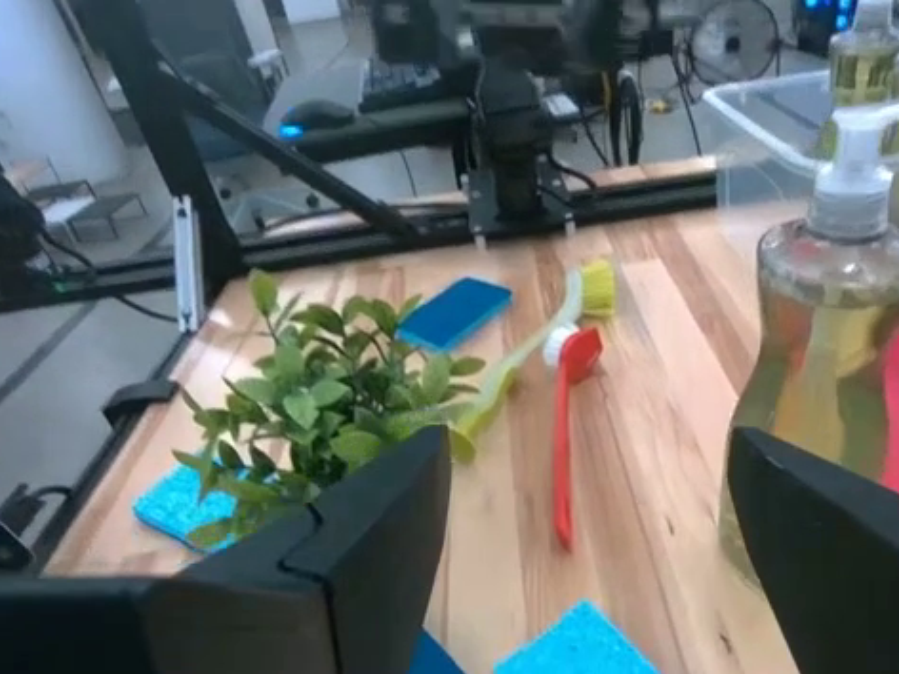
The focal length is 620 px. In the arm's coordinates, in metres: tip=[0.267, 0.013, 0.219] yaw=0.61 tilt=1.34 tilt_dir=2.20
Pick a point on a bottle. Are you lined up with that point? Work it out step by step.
Bottle: pixel (842, 263)
Where the gripper would land, going straight down: below the image
Gap right in the image: about 0.104 m
Gap up in the image: about 0.130 m
Image right, in the arm's axes = (cos(yaw), sin(yaw)) = (cos(0.61), sin(0.61)) = (0.820, 0.573)
Image up, in the arm's axes = (-sin(yaw), cos(yaw)) = (-0.573, 0.820)
Move = gap right * image right + gap up * image up = 0.104 * (0.820, 0.573) + 0.130 * (-0.573, 0.820) = (0.011, 0.166) m
New position = tip + move = (0.267, 0.013) + (0.011, 0.166) = (0.278, 0.179) m
Distance to move = sqrt(0.011^2 + 0.166^2) = 0.166 m
Lined up (within 0.02 m)? 0.166 >= 0.02, so no
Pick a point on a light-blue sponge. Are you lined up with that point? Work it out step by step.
Light-blue sponge: pixel (579, 654)
Where the gripper would land, going straight down: below the image
Gap right in the image: about -0.011 m
Gap up in the image: about 0.088 m
Image right, in the arm's axes = (cos(yaw), sin(yaw)) = (cos(0.61), sin(0.61)) = (0.820, 0.573)
Image up, in the arm's axes = (-sin(yaw), cos(yaw)) = (-0.573, 0.820)
Move = gap right * image right + gap up * image up = -0.011 * (0.820, 0.573) + 0.088 * (-0.573, 0.820) = (-0.059, 0.066) m
New position = tip + move = (0.267, 0.013) + (-0.059, 0.066) = (0.208, 0.079) m
Distance to move = sqrt((-0.059)^2 + 0.066^2) = 0.089 m
Lined up (within 0.02 m)? 0.089 >= 0.02, so no
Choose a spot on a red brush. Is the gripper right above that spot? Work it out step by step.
Red brush: pixel (572, 345)
Where the gripper would land, going straight down: below the image
Gap right in the image: about 0.000 m
Gap up in the image: about 0.338 m
Image right, in the arm's axes = (cos(yaw), sin(yaw)) = (cos(0.61), sin(0.61)) = (0.820, 0.573)
Image up, in the arm's axes = (-sin(yaw), cos(yaw)) = (-0.573, 0.820)
Move = gap right * image right + gap up * image up = 0.000 * (0.820, 0.573) + 0.338 * (-0.573, 0.820) = (-0.194, 0.277) m
New position = tip + move = (0.267, 0.013) + (-0.194, 0.277) = (0.073, 0.290) m
Distance to move = sqrt((-0.194)^2 + 0.277^2) = 0.338 m
Lined up (within 0.02 m)? 0.338 >= 0.02, so no
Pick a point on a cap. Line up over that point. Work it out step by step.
Cap: pixel (856, 178)
Where the gripper would land, going straight down: below the image
Gap right in the image: about 0.109 m
Gap up in the image: about 0.141 m
Image right, in the arm's axes = (cos(yaw), sin(yaw)) = (cos(0.61), sin(0.61)) = (0.820, 0.573)
Image up, in the arm's axes = (-sin(yaw), cos(yaw)) = (-0.573, 0.820)
Move = gap right * image right + gap up * image up = 0.109 * (0.820, 0.573) + 0.141 * (-0.573, 0.820) = (0.009, 0.178) m
New position = tip + move = (0.267, 0.013) + (0.009, 0.178) = (0.276, 0.191) m
Distance to move = sqrt(0.009^2 + 0.178^2) = 0.178 m
Lined up to begin with (within 0.02 m)? 0.178 >= 0.02, so no
